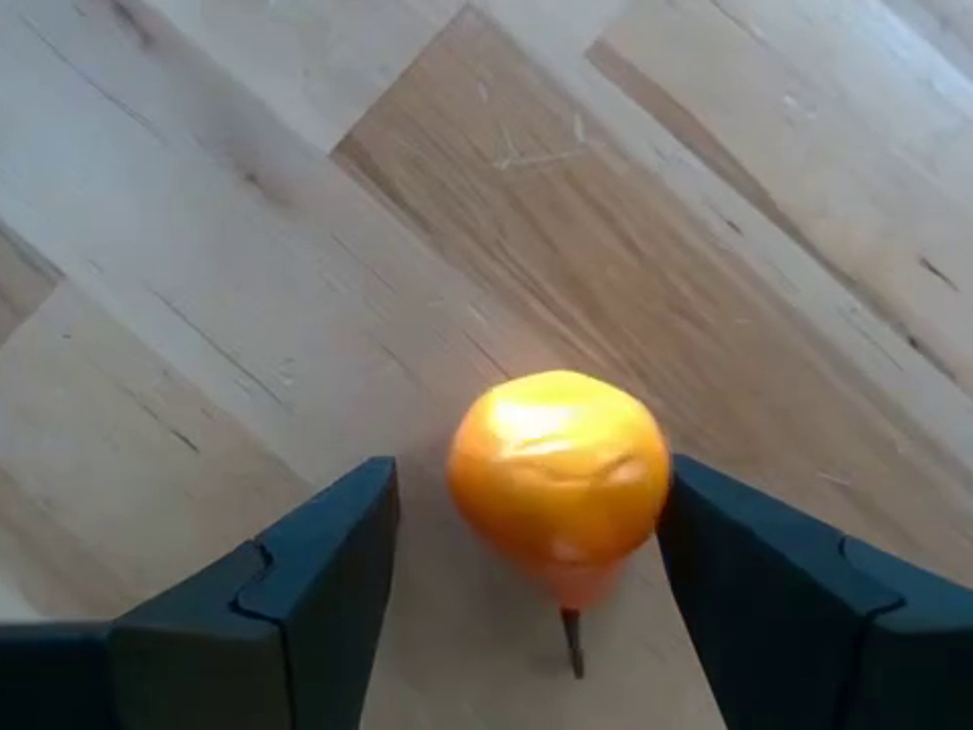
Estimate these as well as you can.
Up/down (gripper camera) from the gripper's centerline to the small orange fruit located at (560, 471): up
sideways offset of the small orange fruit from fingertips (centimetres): right 0.1
